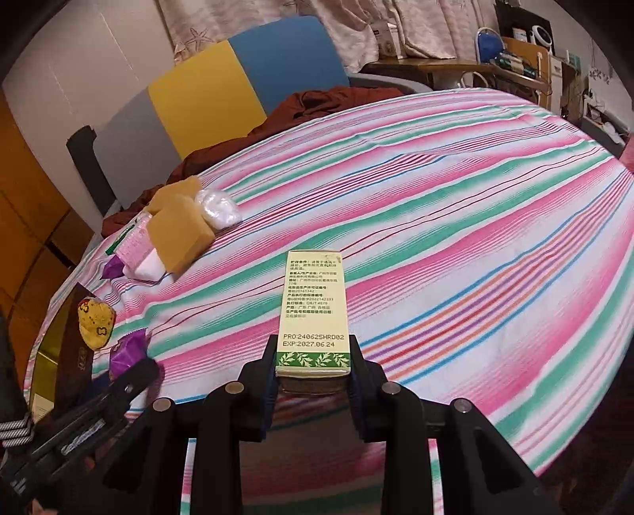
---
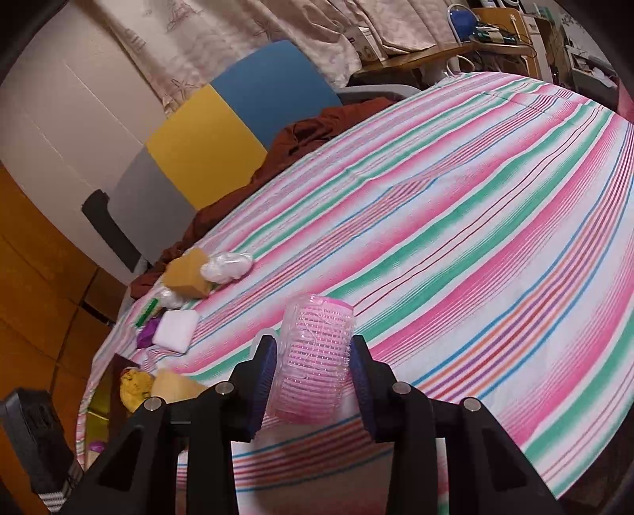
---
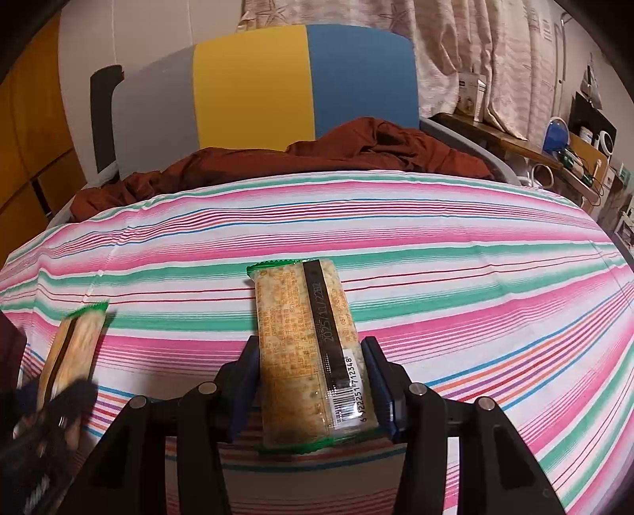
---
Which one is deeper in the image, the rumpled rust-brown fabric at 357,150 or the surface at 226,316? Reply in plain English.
The rumpled rust-brown fabric at 357,150 is the farther one.
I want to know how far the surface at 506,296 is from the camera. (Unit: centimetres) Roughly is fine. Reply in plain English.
It's about 14cm away.
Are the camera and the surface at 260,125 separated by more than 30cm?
yes
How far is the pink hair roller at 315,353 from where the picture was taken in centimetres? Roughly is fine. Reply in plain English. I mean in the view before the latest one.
The camera is 12cm from the pink hair roller at 315,353.
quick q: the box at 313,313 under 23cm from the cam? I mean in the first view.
yes
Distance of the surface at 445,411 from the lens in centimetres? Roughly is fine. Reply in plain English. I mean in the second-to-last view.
Depth: 7cm.
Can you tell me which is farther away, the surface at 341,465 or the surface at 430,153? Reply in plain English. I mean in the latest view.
The surface at 430,153, it's more distant.
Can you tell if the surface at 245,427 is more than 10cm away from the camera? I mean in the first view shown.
no
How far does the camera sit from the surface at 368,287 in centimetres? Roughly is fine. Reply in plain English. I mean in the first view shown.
Roughly 15cm from the viewpoint.
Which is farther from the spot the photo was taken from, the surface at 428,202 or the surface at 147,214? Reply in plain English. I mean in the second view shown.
The surface at 147,214 is further.
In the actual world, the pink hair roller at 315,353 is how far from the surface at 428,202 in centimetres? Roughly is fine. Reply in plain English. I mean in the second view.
roughly 18cm
